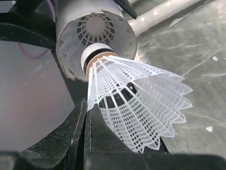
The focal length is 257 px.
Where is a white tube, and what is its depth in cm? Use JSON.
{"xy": [79, 12], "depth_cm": 19.8}
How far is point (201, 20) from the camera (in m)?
0.406
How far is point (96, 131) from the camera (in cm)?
9.8
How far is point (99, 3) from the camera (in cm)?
20.4
